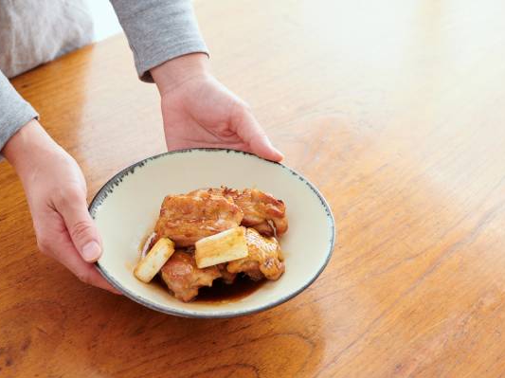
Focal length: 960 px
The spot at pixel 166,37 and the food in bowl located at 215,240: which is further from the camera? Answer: The farther one is the spot at pixel 166,37.
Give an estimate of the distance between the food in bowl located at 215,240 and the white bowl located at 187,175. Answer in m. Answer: Looks like 0.113 meters.
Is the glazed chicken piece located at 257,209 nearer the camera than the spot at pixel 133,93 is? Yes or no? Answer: yes
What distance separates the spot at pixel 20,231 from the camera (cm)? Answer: About 88.4 centimeters from the camera.
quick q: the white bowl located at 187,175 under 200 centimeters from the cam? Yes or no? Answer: yes
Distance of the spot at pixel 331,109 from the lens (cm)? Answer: Roughly 106.4 centimeters.
